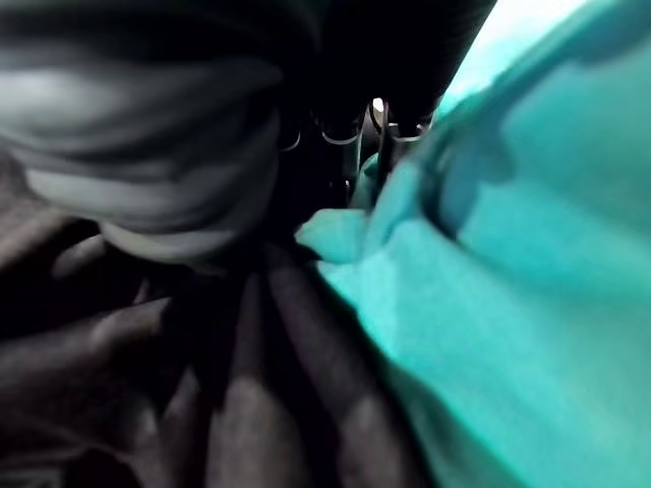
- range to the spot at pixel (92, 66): 55 millimetres.
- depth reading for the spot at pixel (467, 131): 69 millimetres.
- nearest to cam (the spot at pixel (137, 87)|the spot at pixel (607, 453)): The spot at pixel (607, 453).
